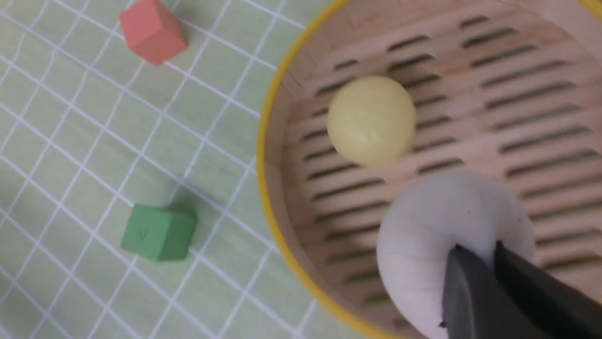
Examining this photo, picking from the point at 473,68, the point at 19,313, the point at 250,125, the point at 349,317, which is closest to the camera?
the point at 349,317

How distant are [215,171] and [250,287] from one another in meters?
0.09

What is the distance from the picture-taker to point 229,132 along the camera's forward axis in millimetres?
332

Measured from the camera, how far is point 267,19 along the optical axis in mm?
337

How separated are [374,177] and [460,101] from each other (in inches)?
2.77

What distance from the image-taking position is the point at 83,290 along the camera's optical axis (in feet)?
1.16

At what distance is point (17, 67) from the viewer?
42.2 cm

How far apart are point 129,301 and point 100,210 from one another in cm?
8.2

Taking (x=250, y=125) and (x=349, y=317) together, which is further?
(x=250, y=125)

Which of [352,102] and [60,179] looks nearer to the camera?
[352,102]

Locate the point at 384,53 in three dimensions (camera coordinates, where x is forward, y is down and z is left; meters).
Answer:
(0.282, -0.081, -0.049)

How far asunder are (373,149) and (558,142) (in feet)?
0.35

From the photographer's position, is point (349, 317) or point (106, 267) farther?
point (106, 267)

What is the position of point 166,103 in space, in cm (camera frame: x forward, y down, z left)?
(35.7, -6.2, 12.0)

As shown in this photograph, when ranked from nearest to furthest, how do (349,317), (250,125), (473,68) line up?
1. (349,317)
2. (473,68)
3. (250,125)

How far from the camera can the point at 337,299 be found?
0.799 feet

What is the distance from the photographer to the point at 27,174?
396mm

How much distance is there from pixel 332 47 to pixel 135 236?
0.628 ft

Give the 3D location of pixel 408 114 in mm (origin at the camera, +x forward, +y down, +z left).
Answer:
(240, -35, -55)

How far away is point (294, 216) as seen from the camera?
28.0 cm

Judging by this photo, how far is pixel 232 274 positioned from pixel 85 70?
239 mm

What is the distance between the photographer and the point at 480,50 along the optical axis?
0.877ft

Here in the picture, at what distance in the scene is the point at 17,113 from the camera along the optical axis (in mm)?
412
